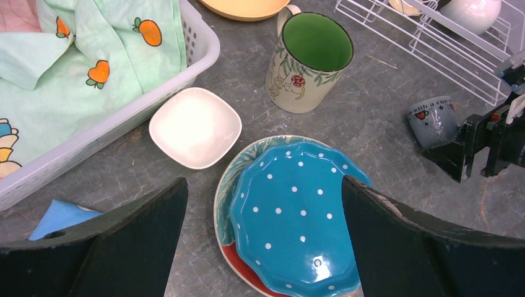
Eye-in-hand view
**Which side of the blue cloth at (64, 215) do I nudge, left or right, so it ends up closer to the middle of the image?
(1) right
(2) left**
2

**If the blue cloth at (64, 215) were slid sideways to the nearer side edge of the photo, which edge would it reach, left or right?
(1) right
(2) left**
2

